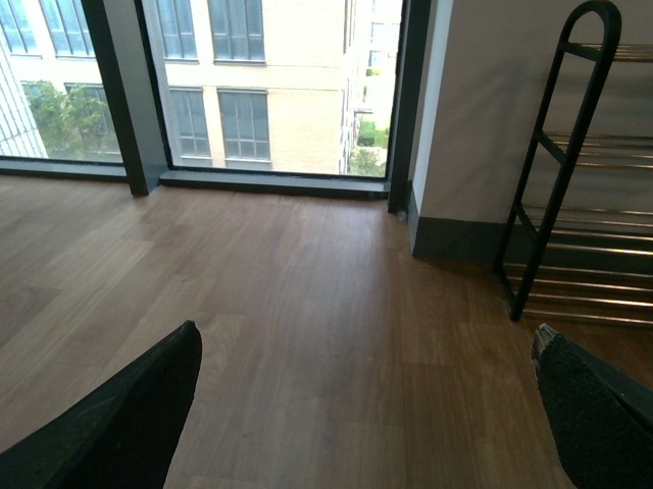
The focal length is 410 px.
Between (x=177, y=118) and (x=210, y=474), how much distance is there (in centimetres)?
134.8

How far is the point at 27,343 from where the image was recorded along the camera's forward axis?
77.8cm

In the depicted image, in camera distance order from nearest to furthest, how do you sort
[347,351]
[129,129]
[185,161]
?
[347,351], [129,129], [185,161]

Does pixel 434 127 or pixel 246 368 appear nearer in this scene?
pixel 246 368

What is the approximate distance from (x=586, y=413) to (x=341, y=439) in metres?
0.60

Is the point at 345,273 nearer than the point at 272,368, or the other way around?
the point at 272,368

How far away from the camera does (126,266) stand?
1.00 meters

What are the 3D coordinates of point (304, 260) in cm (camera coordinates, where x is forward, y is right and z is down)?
(103.8, -5.4, 2.5)

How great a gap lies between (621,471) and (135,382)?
88mm

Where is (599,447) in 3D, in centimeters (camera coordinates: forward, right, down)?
(7.6, 5.1, 3.7)

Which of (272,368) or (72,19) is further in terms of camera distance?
(72,19)

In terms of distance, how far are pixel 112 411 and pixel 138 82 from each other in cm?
149.6

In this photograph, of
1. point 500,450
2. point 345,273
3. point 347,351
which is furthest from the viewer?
point 345,273

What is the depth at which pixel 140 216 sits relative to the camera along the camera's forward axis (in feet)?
4.03

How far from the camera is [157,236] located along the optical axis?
1.13 metres

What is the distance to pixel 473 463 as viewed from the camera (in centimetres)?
59.2

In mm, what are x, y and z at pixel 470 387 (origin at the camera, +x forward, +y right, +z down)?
(705, 252, 239)

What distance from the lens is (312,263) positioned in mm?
1024

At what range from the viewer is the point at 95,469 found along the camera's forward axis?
62mm

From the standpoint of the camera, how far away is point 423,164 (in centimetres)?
104.2

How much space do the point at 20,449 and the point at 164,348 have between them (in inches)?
1.09

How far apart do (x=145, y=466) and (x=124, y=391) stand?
0.02 meters

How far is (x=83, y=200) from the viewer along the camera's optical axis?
1.32 meters
